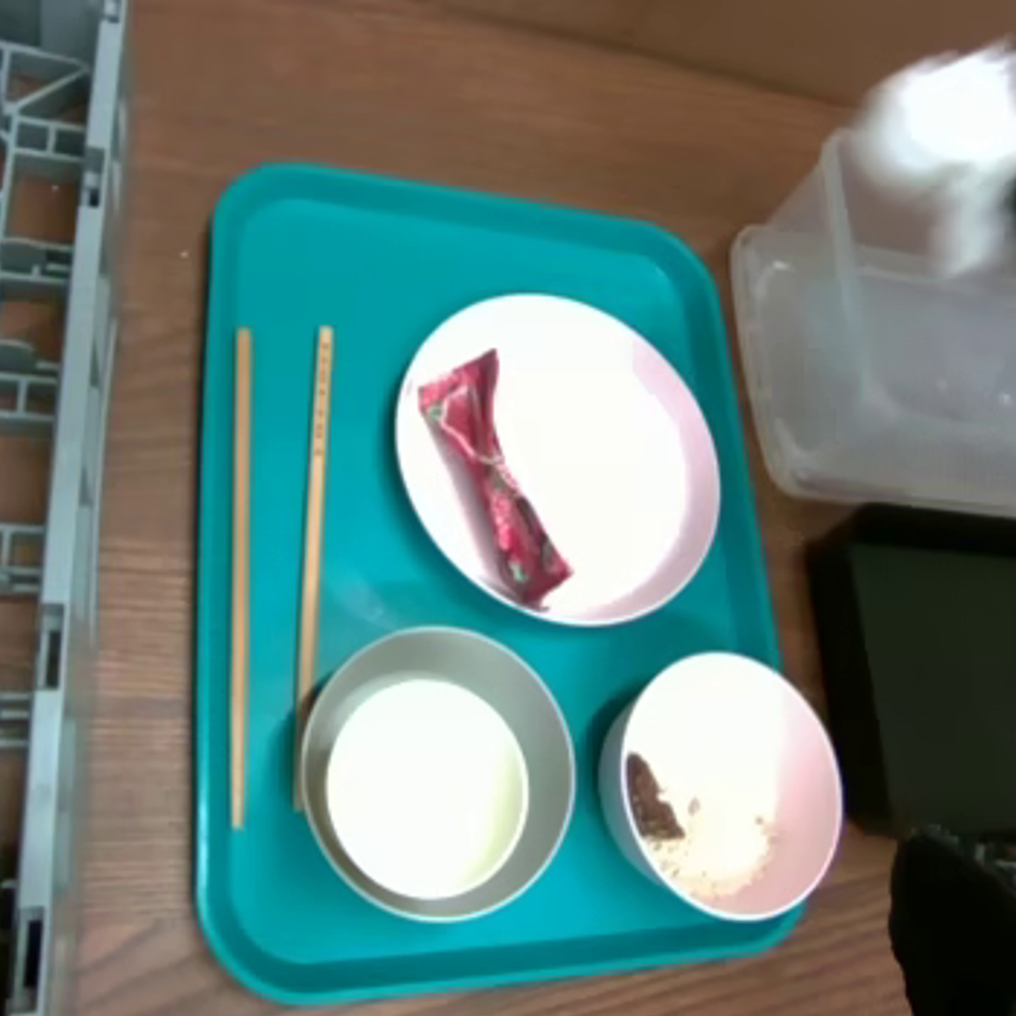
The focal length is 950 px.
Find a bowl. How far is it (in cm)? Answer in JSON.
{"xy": [721, 727], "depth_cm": 48.6}
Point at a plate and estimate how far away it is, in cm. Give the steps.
Location: (605, 436)
Opposite edges: (478, 302), (635, 616)
Apparent size = sqrt((635 - 478)**2 + (616 - 302)**2) = 351 px
Physical size ~ 18.5 cm
Distance = focal length * physical size / apparent size = 950 * 18.5 / 351 = 50.1 cm
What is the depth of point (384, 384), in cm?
49.6
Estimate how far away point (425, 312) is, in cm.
51.9
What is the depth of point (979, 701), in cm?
55.9
